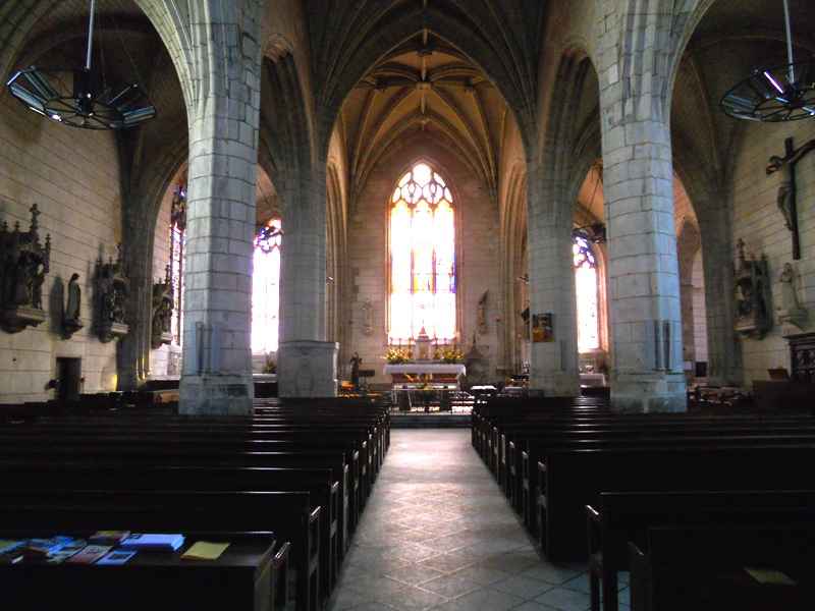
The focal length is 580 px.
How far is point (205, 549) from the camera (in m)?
2.10
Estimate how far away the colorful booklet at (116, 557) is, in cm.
204.4
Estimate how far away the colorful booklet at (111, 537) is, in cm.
228.9
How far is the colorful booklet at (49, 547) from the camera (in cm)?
216.8
